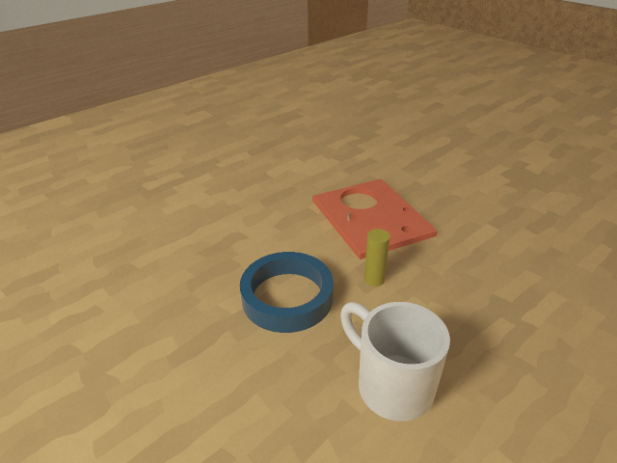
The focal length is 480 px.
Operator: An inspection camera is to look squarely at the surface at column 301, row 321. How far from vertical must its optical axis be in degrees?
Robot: 90 degrees.
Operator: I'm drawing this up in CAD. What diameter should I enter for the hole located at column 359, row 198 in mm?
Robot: 52 millimeters.
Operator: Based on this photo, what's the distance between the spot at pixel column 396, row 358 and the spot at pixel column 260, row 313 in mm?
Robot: 138 millimeters.
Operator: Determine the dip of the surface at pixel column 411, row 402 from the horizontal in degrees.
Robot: 89 degrees.
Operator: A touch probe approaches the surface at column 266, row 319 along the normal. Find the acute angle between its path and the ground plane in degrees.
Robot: 1 degree.
